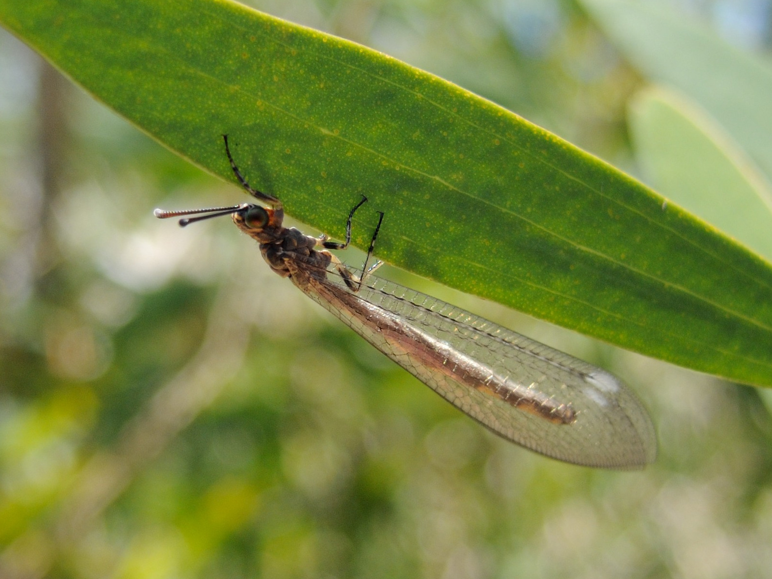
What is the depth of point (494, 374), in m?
0.049
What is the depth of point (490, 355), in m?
0.049
